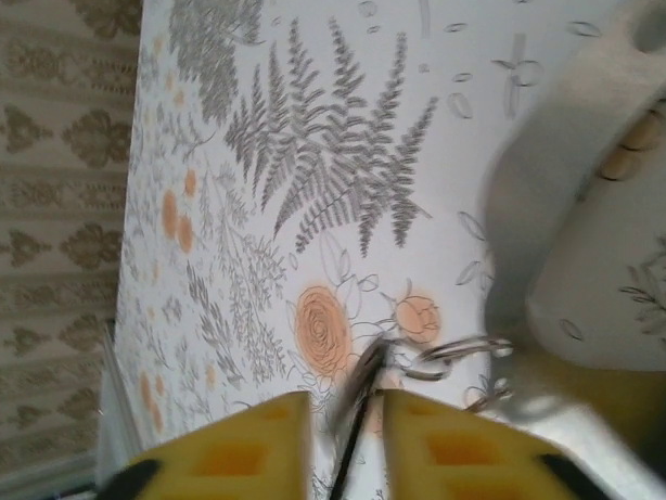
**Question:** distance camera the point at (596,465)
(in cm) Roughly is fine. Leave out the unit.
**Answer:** 10

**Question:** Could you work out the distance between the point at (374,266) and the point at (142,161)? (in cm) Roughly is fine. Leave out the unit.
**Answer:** 33

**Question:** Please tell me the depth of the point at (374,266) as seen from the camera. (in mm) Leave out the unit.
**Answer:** 157

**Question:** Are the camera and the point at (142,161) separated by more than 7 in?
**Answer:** Yes.

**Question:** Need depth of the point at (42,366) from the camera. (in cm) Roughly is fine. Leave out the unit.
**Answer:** 59

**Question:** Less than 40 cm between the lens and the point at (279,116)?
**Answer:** Yes.

